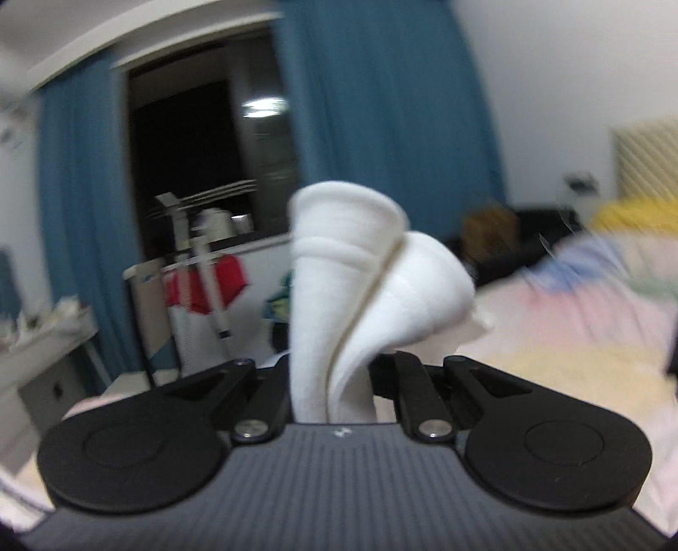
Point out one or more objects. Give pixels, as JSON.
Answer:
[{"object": "dark window", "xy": [204, 170]}]

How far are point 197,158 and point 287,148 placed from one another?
0.67 m

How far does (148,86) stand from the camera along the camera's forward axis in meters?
1.78

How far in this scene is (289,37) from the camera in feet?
5.18

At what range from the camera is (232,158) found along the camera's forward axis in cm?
198.6

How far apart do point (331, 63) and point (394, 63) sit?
411 millimetres

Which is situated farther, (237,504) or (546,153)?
(546,153)

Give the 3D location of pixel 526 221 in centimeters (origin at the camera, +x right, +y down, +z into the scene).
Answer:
(105.9, -26.4, 160.0)

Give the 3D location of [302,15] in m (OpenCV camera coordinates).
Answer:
(-0.277, -1.648, 1.565)

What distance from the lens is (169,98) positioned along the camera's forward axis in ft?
6.05

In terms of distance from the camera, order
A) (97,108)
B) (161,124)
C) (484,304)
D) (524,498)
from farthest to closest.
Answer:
(161,124) > (97,108) > (484,304) > (524,498)

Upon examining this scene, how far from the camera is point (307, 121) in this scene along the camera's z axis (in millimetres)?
1667

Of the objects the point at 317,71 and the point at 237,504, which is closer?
the point at 237,504

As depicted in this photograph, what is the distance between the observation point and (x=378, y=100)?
1.73 m

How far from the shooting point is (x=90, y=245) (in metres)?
1.56

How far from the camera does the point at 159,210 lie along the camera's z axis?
2.07 m

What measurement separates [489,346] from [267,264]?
1.49m

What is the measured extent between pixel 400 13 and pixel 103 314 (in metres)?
2.86
